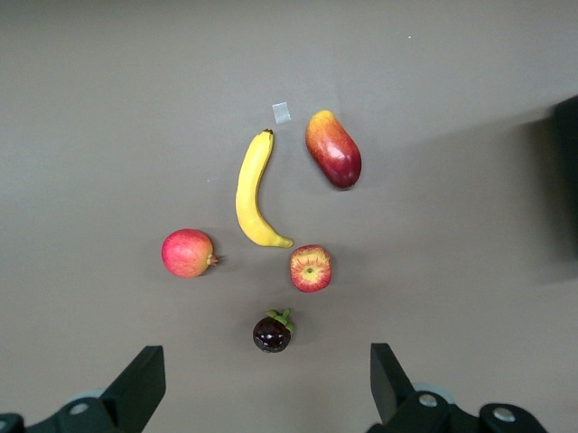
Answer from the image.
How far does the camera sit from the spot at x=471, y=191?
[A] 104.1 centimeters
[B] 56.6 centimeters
[B]
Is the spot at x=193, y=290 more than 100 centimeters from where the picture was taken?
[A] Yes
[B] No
[B]
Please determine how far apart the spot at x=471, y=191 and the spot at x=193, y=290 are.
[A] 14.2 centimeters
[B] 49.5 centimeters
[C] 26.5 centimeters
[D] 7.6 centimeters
[B]
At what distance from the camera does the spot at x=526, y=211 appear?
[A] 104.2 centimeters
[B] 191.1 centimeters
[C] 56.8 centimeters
[C]
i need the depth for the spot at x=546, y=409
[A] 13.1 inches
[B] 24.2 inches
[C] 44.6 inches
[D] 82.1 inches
[B]
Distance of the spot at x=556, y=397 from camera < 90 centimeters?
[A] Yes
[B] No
[A]
